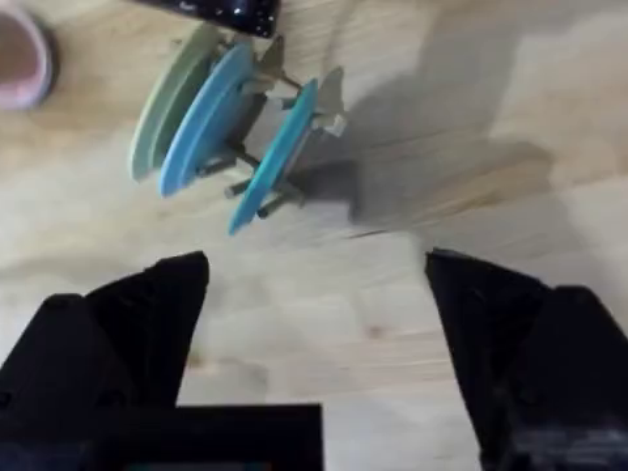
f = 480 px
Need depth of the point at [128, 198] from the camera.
41.5 centimetres

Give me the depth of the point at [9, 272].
46.2 centimetres

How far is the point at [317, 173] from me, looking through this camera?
37.6 centimetres

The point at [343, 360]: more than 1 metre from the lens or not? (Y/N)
N

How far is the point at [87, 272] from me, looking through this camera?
44.4 centimetres

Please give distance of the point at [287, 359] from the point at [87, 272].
20.2 centimetres

